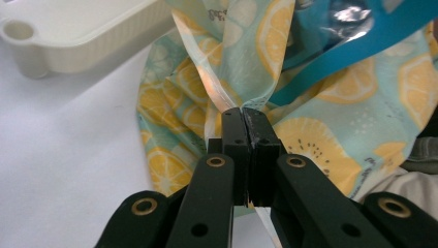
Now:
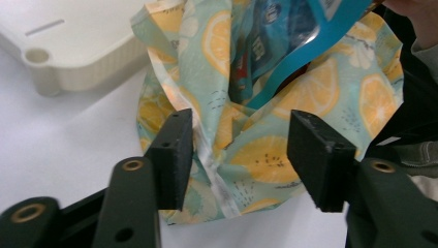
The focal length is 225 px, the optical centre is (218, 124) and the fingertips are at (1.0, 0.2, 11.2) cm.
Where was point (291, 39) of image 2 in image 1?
[332, 32]
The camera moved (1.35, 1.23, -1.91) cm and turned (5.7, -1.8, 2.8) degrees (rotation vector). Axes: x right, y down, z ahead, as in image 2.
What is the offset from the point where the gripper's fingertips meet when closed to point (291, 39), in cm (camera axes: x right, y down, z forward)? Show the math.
Match in image 1: (332, 32)
Lens distortion: small
Corrected for the turn = (332, 32) rotated by (-5.7, 1.8, -2.8) degrees = (333, 51)
Disparity in x = 333 − 291 = 42 px
Pixels from centre = 333 − 218 = 115 px
Depth = (focal length × move right − pixels from centre × move ahead) ÷ disparity = (225 × 1.35 − 115 × (-1.91)) ÷ 42 = (303.75 − (-219.65)) ÷ 42 = 523.4 ÷ 42 = 12.5 cm
Right of the camera = (x − centre x) × depth ÷ focal length = (291 − 218) × 12.5 ÷ 225 = 4.1 cm
Down from the camera = (y − centre y) × depth ÷ focal length = (39 − 124) × 12.5 ÷ 225 = -4.7 cm
Offset = (right, down, depth) − fingertips = (4.1, -4.7, 12.5) − (1.0, 0.2, 11.2) = (3.1, -4.9, 1.3) cm
Between the fingers? no
